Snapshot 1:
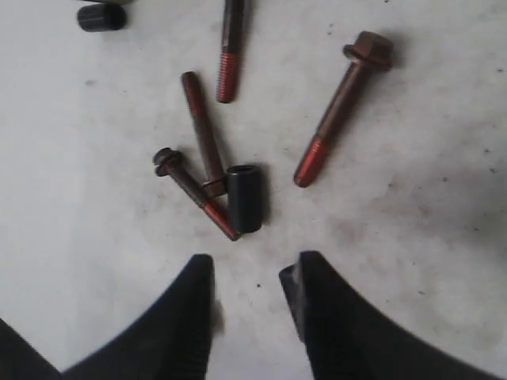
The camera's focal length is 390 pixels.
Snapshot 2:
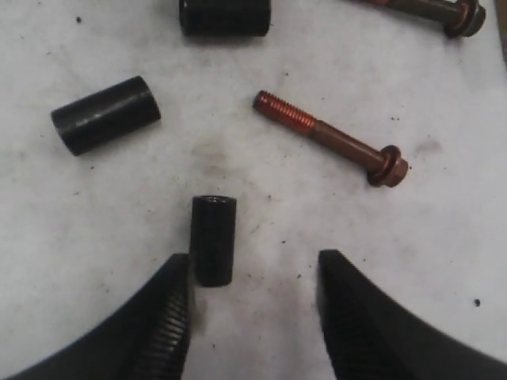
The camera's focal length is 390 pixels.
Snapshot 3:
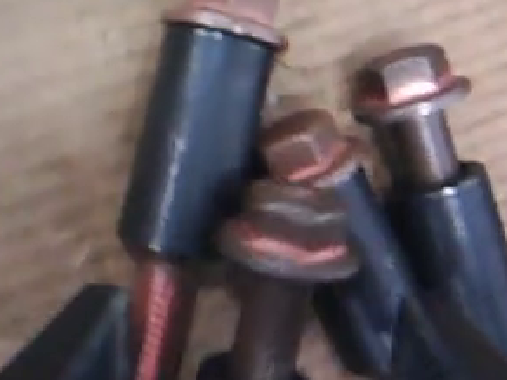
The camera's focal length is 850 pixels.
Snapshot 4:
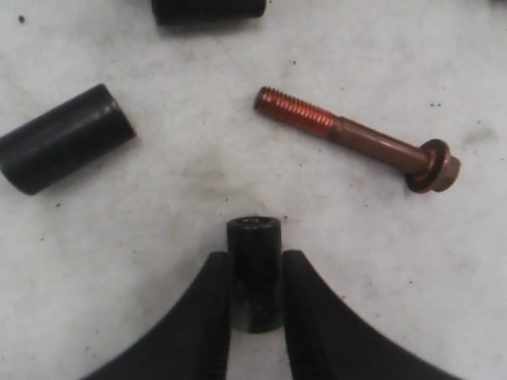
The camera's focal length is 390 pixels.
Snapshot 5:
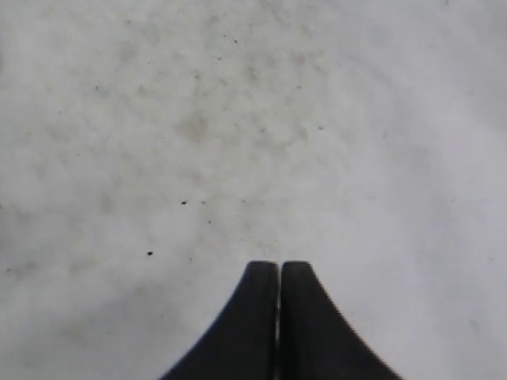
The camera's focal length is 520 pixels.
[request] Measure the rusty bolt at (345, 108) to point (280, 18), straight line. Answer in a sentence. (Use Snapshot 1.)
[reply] The distance from the rusty bolt at (345, 108) to point (280, 18) is 6.3 cm.
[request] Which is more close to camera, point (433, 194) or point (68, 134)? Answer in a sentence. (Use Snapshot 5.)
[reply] Comparing point (433, 194) with point (68, 134), the nearer to the camera is point (68, 134).
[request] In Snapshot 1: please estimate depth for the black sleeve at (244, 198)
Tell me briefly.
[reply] The depth of the black sleeve at (244, 198) is 21.0 cm.
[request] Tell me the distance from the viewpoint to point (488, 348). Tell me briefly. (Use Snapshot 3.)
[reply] By my estimate, point (488, 348) is 10.0 cm from the camera.
